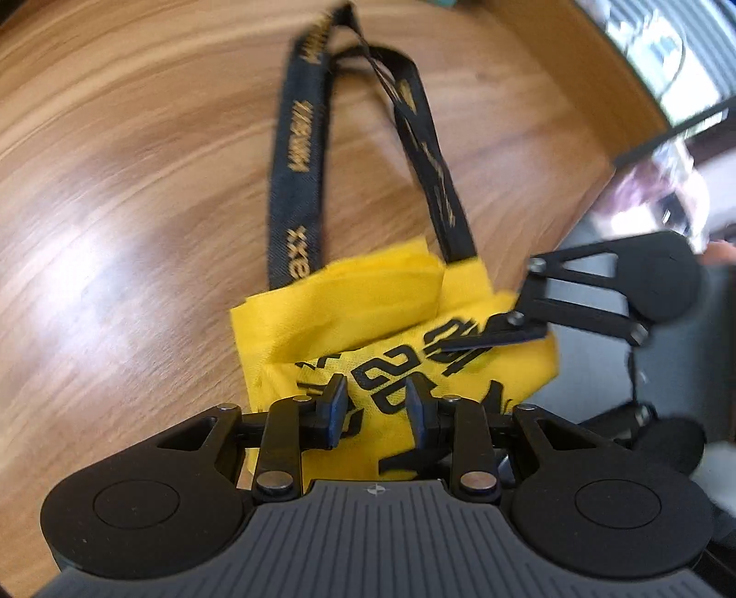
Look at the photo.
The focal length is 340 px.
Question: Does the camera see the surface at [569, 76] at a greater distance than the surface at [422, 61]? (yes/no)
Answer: yes

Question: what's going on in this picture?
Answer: a black gripper is over a yellow cloth item with black markings and a black strap on a shiny wooden surface, while another black gripper comes in from the right.

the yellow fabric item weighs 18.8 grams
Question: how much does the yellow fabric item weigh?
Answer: 18.8 grams

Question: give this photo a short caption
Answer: a black gripper reaches for a yellow fabric item with a dark strap on a wooden surface.

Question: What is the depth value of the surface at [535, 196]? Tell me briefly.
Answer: Around 12.4 in.

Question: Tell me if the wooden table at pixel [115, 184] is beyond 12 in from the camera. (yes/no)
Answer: no

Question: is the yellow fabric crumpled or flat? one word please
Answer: crumpled

